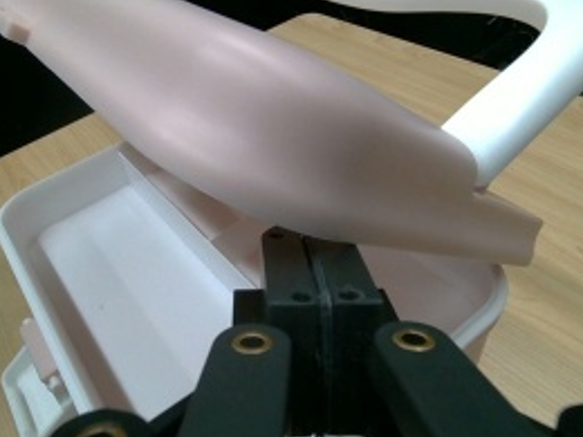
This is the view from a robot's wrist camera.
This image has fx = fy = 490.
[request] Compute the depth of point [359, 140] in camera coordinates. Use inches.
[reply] 3.2 in.
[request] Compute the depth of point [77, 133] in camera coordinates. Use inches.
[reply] 22.1 in.
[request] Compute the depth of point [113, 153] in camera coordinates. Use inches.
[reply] 11.1 in.
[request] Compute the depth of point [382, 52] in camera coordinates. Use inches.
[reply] 23.9 in.
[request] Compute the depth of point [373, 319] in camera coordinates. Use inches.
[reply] 3.1 in.
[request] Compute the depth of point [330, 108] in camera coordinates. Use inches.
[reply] 3.1 in.
